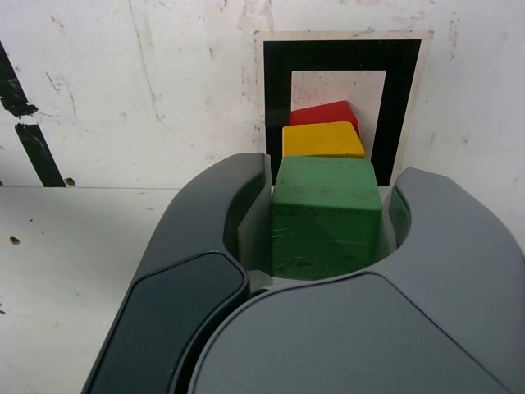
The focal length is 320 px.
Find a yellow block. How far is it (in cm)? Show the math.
Pixel: (329, 139)
Opposite edges: (283, 139), (358, 139)
Size in the image = 358 - 283 = 75 px
Physical size ≈ 4.1 cm
Distance = focal length × physical size / size in the image = 320 × 4.1 / 75 = 17.5 cm
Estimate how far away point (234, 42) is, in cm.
20.1
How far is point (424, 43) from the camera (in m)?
0.196
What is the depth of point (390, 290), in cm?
6.1
